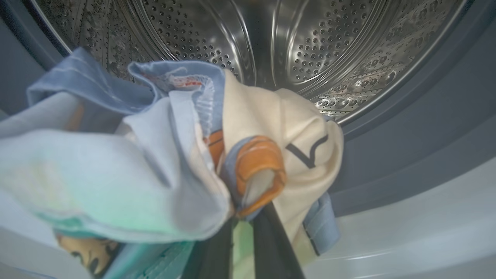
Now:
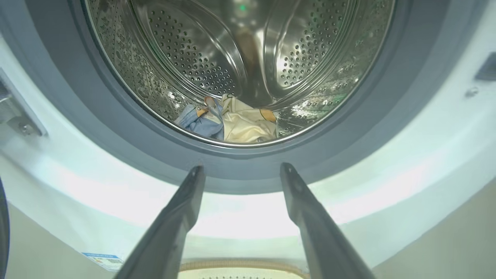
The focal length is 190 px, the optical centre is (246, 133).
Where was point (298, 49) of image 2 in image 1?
[316, 36]
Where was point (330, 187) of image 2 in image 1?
[361, 228]
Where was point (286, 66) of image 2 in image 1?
[300, 56]
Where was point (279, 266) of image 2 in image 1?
out of view
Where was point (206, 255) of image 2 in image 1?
out of view
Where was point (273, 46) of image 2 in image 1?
[287, 28]
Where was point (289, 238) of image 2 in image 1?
out of view
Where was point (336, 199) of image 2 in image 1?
[366, 245]
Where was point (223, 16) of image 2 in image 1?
out of view
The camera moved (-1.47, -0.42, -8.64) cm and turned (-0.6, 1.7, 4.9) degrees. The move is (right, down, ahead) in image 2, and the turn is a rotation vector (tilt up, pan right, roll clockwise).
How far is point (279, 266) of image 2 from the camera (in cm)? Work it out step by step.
Same point in image 1: out of view, so can't triangulate
Estimated depth ≈ 31.4 cm
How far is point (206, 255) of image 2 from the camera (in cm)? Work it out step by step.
Same point in image 1: out of view, so can't triangulate
Estimated depth ≈ 31.1 cm
